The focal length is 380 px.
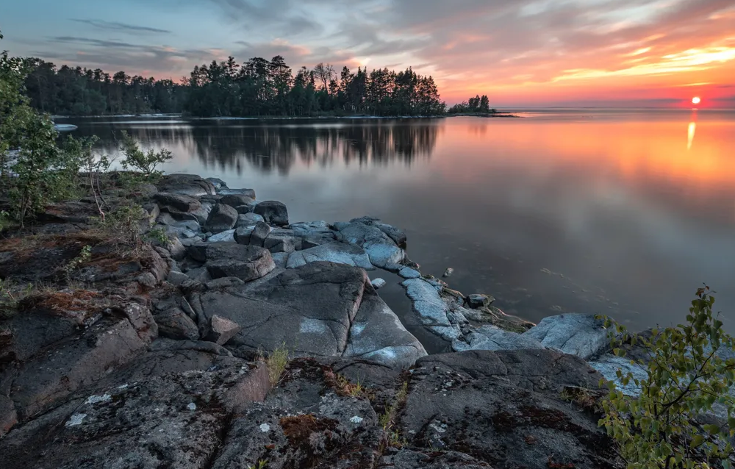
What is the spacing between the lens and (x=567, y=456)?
318cm

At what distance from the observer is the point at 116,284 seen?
757 centimetres

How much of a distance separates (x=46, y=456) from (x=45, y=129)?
967 cm

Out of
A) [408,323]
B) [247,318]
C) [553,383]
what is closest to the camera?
[553,383]

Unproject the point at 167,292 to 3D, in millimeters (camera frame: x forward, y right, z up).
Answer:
(7937, -3996, -1147)

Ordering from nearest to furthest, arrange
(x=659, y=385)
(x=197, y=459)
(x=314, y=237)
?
1. (x=659, y=385)
2. (x=197, y=459)
3. (x=314, y=237)

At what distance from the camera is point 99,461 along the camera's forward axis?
2.96 meters

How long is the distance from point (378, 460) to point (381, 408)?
1118 millimetres

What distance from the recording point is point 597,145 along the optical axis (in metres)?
48.3

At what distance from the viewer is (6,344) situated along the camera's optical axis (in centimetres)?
525

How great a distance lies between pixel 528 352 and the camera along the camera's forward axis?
6.22 meters

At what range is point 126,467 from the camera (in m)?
2.90

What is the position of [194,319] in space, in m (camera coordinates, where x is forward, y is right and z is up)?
(7.40, -3.22, -1.57)

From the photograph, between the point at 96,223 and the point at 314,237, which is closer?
the point at 96,223

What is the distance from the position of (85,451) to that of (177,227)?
14353mm

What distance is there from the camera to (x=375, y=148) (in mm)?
48771

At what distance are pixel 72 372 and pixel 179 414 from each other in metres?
2.52

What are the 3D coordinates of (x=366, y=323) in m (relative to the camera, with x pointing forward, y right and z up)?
(8.52, 0.01, -1.96)

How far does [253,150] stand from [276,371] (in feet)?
150

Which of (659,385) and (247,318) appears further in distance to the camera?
(247,318)

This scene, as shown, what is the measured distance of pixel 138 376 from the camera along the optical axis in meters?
5.08

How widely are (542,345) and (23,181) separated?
518 inches

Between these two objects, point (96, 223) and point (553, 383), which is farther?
point (96, 223)
